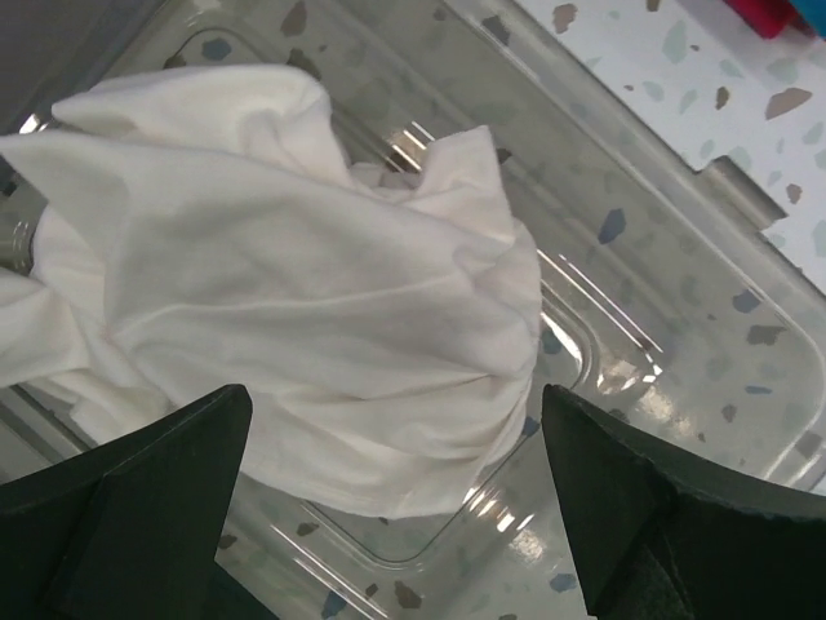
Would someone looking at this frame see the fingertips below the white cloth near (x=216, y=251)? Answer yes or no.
Yes
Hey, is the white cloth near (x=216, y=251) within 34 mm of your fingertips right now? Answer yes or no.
No
